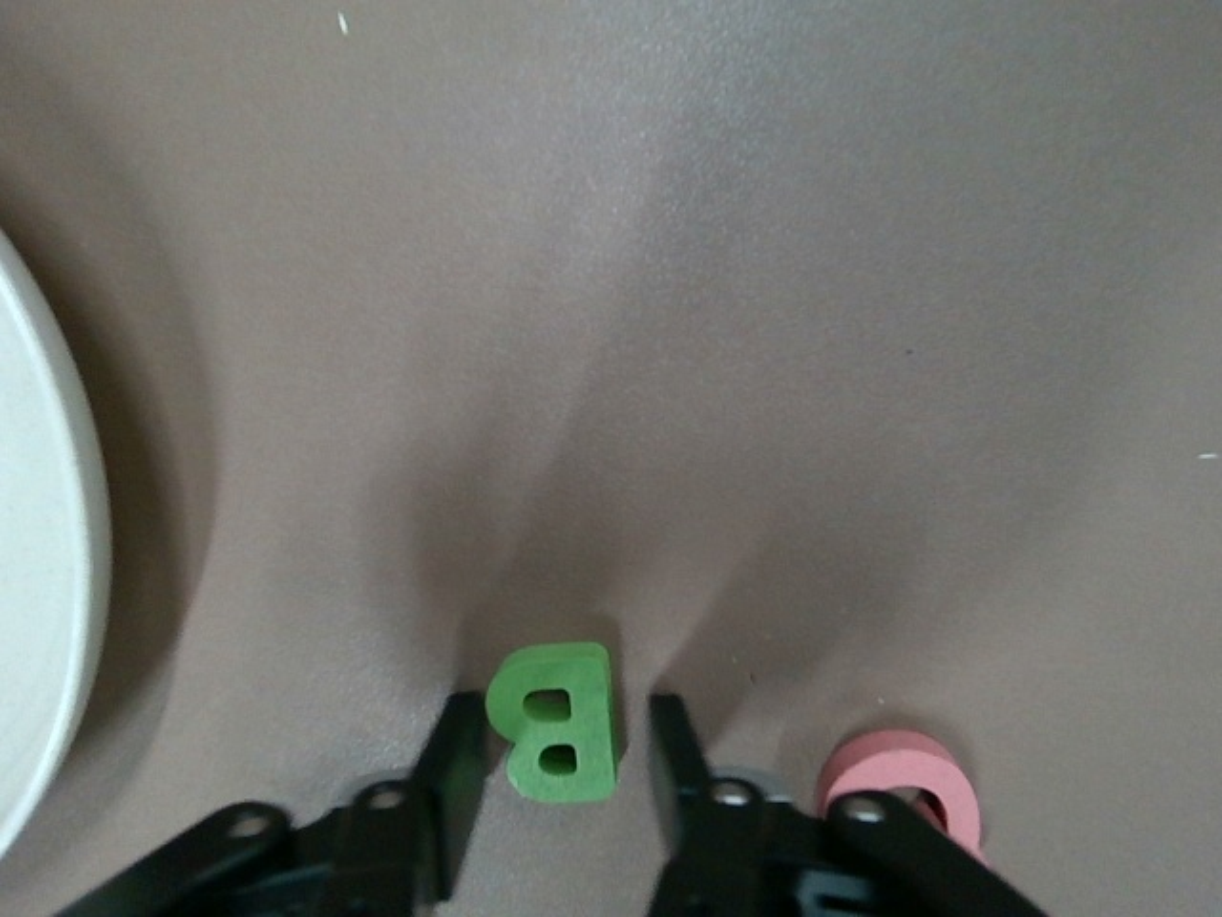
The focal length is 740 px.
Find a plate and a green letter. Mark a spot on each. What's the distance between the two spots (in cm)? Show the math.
Plate: pixel (73, 619), depth ≈ 12.7 cm
Green letter: pixel (548, 692), depth ≈ 15.1 cm
Offset in the image plane ≈ 8.3 cm
Depth offset = 15.1 − 12.7 = 2.4 cm
Total distance = √(offset in the image plane² + depth offset²) = √(8.3² + 2.4²) = 8.6 cm
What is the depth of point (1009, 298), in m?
0.140
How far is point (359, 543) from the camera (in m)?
0.153
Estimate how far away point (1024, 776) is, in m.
0.156
